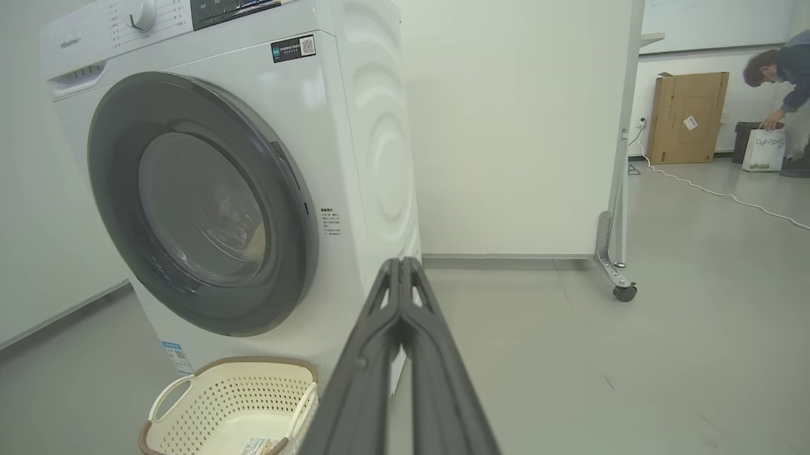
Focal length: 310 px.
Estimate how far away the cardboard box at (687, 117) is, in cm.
249.9
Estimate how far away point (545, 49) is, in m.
0.88
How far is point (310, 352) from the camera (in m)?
0.61
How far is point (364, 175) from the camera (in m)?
0.52
